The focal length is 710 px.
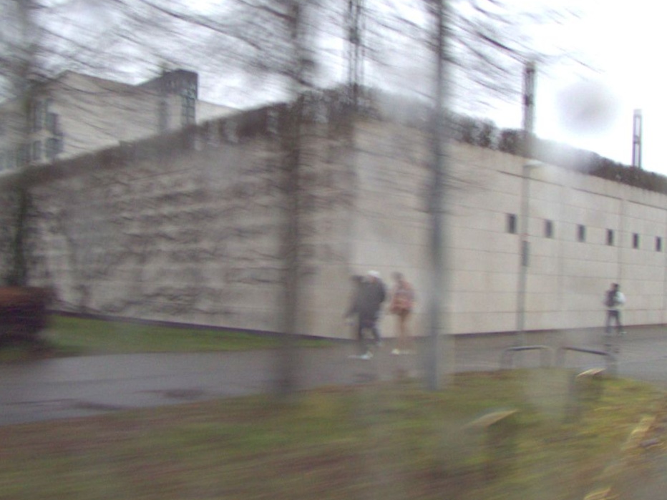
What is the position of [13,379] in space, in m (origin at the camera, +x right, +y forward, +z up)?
(-4.32, 9.10, -1.67)

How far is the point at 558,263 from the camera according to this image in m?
25.3

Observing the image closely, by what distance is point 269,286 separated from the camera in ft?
65.1

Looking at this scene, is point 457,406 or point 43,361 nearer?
point 457,406

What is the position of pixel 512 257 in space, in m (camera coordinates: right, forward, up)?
(5.51, 23.06, -0.27)

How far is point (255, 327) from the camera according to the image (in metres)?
20.2

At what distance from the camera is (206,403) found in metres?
7.55

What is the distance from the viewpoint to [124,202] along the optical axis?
25557 mm

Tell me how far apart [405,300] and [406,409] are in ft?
25.9

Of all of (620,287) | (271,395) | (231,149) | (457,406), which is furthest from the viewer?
(620,287)

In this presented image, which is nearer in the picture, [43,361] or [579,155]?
[43,361]

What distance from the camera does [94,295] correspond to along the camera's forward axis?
2692 centimetres

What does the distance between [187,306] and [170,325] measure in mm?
864

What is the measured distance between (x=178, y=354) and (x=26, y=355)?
273 cm

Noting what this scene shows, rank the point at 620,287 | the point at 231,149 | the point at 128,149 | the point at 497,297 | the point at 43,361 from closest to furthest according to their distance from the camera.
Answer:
the point at 231,149, the point at 43,361, the point at 497,297, the point at 620,287, the point at 128,149

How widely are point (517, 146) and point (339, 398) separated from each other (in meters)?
17.8

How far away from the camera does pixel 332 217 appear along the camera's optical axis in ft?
60.1

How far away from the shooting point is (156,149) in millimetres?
25146

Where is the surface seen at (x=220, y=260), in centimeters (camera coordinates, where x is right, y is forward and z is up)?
(-347, 2144, -29)

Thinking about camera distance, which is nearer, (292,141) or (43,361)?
(292,141)

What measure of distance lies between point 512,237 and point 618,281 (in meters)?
7.75

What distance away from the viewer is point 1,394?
8.26m

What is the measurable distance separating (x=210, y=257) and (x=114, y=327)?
371 cm
